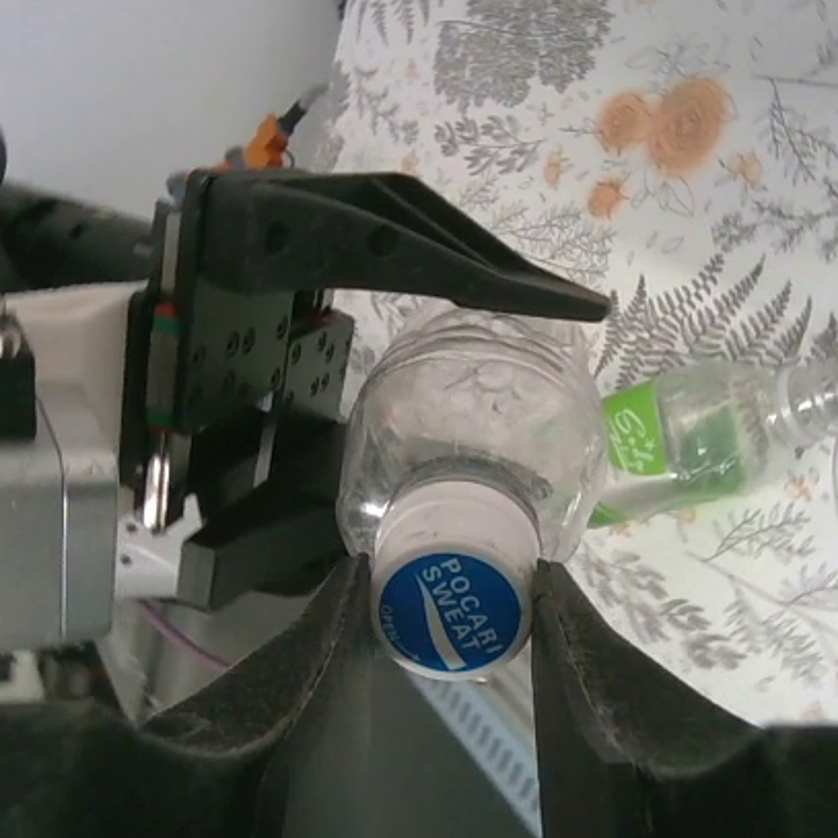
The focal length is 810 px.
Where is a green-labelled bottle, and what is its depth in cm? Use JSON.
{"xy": [696, 433], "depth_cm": 32.9}
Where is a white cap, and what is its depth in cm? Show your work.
Location: (458, 544)
Endpoints: (441, 678), (465, 480)
Size in pixels = √((465 - 441)² + (678 - 480)²) = 199 px
Actual size ≈ 3.4 cm
Distance from the camera = focal length × actual size / size in pixels = 810 × 3.4 / 199 = 13.8 cm
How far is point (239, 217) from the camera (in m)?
0.168
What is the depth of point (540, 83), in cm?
46.8
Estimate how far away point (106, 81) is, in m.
0.616
